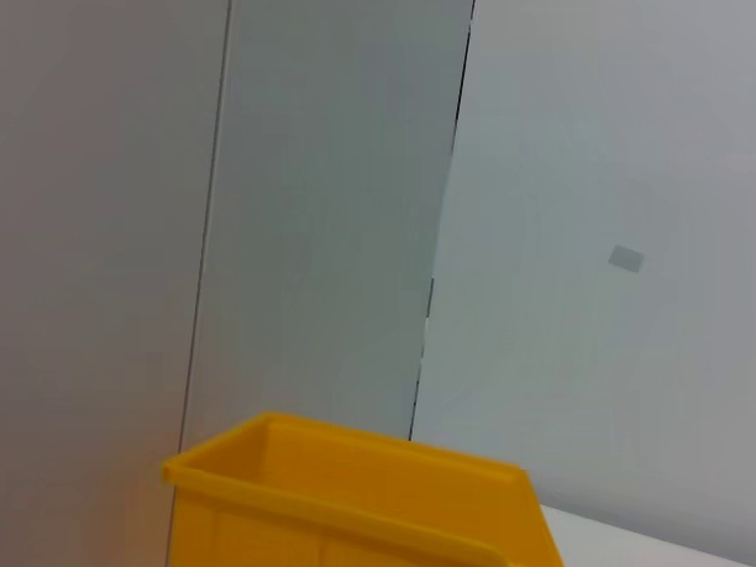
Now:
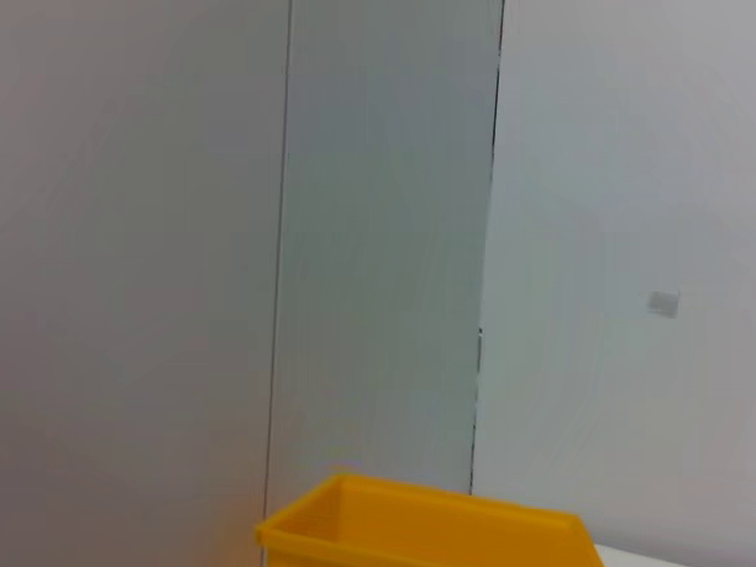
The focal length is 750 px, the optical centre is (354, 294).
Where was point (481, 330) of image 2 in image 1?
[433, 279]
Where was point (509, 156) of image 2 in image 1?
[478, 91]
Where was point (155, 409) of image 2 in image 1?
[48, 317]
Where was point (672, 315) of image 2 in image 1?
[636, 271]
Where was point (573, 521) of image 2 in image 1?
[519, 475]
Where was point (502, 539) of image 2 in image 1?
[440, 490]
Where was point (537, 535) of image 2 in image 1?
[479, 488]
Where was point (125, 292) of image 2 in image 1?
[14, 171]
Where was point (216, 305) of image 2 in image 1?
[133, 205]
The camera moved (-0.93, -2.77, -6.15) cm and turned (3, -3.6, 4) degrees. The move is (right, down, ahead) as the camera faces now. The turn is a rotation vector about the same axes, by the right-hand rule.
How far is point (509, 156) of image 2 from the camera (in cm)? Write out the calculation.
Same point in image 1: (478, 91)
Lens distortion: small
Corrected for the turn = (478, 91) rotated by (-3, 3.6, -4) degrees = (512, 121)
Shift in y = 121 − 156 = -35 px
Pixels from centre = 121 − 294 = -173 px
Depth = (focal length × move down − pixels from centre × move ahead) / shift = (750 × (-2.77) − (-173) × (-6.15)) / (-35) = (-2077.5 − 1063.95) / (-35) = -3141.45 / (-35) = 89.8 cm
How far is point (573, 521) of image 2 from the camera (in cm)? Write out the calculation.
Same point in image 1: (519, 475)
Lens distortion: small
Corrected for the turn = (519, 475) rotated by (-3, 3.6, -4) degrees = (586, 506)
Shift in y = 506 − 521 = -15 px
Pixels from centre = 506 − 294 = 212 px
Depth = (focal length × move down − pixels from centre × move ahead) / shift = (750 × (-2.77) − 212 × (-6.15)) / (-15) = (-2077.5 − (-1303.8)) / (-15) = -773.7 / (-15) = 51.6 cm
